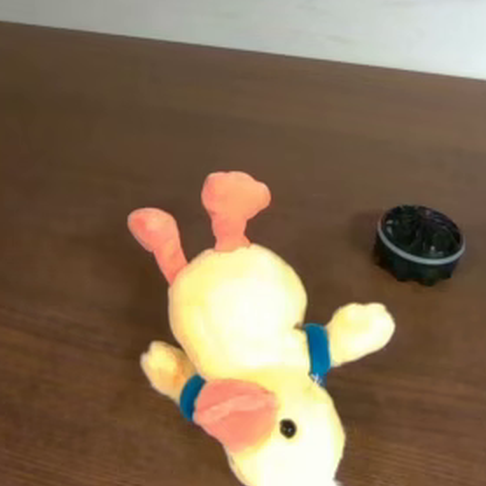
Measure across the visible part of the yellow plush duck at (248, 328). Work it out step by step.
Physical size ≈ 14.3 cm
Opposite edges: (133, 212), (339, 421)
Size in pixels = √((339 − 133)² + (421 − 212)²) = 293 px
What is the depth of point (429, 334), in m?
0.314
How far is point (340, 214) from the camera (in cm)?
40.0
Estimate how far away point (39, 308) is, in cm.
32.0
